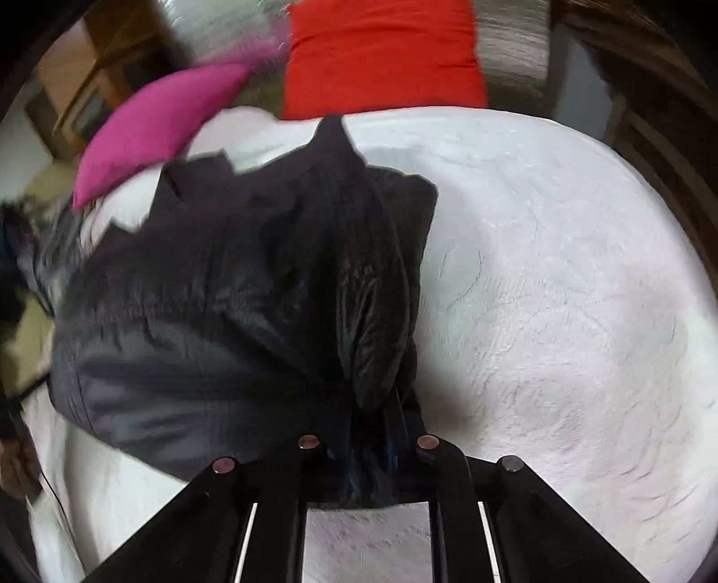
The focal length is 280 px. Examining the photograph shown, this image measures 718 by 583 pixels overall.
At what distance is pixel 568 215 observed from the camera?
18.5cm

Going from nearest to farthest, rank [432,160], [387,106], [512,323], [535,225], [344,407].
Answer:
[344,407] → [512,323] → [535,225] → [432,160] → [387,106]

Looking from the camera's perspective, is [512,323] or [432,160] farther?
[432,160]

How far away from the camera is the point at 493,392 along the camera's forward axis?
0.451 ft

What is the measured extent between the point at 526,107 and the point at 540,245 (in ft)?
1.875

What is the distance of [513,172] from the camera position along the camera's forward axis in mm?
222

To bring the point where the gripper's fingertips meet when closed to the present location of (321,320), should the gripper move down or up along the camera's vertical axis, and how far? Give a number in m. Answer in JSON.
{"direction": "up", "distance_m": 0.035}

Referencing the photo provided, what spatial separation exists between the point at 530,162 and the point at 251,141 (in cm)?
38.6

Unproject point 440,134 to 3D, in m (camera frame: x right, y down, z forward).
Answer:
(0.095, -0.226, 0.277)

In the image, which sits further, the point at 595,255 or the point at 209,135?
the point at 209,135

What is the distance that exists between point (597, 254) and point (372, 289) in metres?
0.197

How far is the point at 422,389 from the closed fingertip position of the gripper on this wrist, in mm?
36

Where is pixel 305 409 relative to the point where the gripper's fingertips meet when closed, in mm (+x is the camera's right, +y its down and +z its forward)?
(-30, 10, 1)

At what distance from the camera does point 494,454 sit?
4.82 inches

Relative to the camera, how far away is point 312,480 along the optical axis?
0.068m

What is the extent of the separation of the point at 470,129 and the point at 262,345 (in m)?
0.352

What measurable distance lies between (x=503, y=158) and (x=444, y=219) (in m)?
0.135

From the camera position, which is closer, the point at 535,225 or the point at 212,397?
the point at 212,397

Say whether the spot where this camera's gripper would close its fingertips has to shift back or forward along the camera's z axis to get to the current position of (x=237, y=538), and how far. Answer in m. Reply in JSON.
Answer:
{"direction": "back", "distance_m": 0.081}

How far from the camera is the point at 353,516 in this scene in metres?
0.115

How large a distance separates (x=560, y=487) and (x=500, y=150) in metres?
0.322

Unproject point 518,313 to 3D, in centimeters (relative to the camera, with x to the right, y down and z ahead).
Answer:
(9.7, -0.3, 15.5)

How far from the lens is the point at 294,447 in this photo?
0.248 feet

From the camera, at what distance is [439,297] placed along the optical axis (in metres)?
0.171

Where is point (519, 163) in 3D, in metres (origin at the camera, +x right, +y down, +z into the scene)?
(0.167, -0.166, 0.230)

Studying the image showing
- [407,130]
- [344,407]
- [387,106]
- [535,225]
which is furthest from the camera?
[387,106]

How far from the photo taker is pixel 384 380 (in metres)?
0.110
